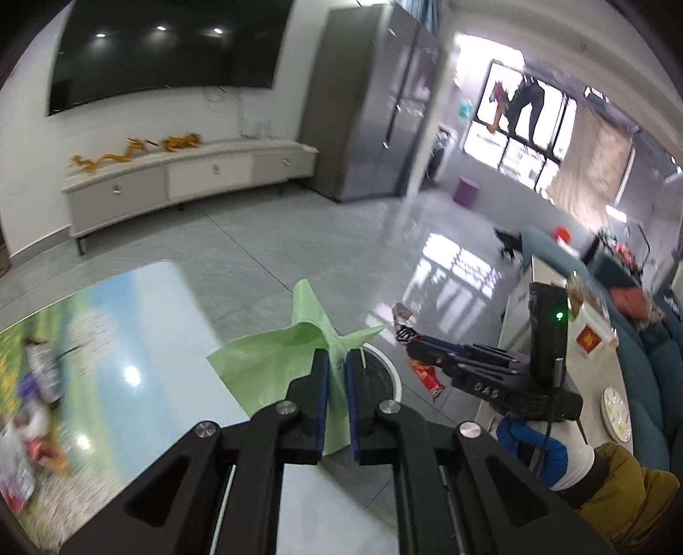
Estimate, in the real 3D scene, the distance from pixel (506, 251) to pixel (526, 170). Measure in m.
1.675
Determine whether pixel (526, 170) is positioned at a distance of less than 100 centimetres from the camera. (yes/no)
No
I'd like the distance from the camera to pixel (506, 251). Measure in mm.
2156
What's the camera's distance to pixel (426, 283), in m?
1.413
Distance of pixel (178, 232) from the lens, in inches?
49.3
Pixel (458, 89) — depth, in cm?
254.1
